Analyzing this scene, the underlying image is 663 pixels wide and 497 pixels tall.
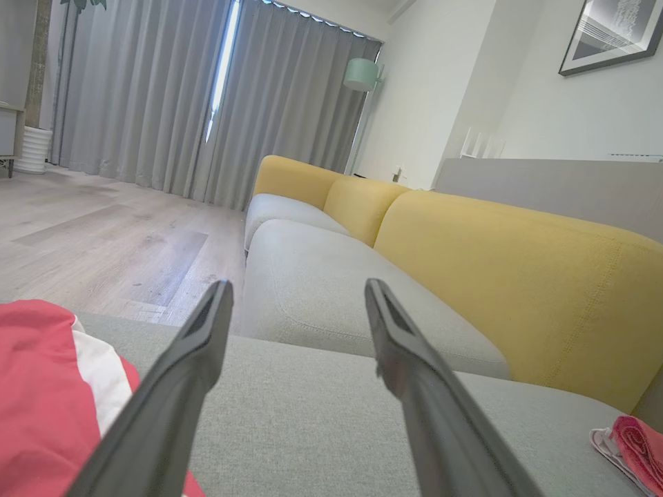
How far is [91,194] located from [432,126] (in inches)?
97.44

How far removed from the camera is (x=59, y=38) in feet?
9.026

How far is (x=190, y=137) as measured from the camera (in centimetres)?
333.4

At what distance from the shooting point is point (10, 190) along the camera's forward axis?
6.103 ft

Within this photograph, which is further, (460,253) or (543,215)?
(460,253)

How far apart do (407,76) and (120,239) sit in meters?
2.393

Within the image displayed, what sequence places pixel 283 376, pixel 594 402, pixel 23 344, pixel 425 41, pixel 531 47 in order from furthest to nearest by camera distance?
1. pixel 425 41
2. pixel 531 47
3. pixel 594 402
4. pixel 283 376
5. pixel 23 344

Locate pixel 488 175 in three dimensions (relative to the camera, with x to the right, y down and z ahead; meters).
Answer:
(0.703, -0.327, 1.603)

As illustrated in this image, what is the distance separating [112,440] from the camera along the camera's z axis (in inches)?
2.06

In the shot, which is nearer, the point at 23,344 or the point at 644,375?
the point at 23,344

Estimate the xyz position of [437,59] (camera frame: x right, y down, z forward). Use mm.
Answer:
(692, -1249, 2328)

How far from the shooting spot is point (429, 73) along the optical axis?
240.9 centimetres

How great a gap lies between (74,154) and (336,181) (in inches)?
103.32

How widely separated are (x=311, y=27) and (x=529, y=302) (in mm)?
3502

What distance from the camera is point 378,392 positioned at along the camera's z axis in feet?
1.282

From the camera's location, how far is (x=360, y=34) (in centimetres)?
348.4

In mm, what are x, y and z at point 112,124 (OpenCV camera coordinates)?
(-2139, -1225, 3119)

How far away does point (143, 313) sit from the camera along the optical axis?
3.532 ft

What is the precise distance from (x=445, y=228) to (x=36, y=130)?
9.845 feet

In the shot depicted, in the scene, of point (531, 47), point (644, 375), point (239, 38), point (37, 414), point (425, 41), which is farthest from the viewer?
point (239, 38)

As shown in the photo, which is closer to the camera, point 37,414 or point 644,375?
point 37,414

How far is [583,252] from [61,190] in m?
2.936

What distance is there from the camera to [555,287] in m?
0.784
